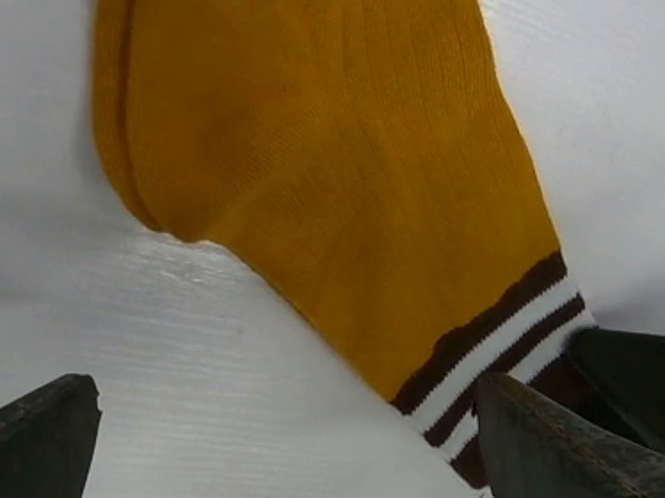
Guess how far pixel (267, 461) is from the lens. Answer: 22.0 cm.
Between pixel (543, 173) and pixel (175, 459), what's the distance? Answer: Somewhere around 14.3 cm.
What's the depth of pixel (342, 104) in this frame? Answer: Depth: 17.9 cm.
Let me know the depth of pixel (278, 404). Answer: 21.2 cm.
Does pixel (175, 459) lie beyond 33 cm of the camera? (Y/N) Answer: N
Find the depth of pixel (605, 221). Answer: I'd estimate 23.9 cm.
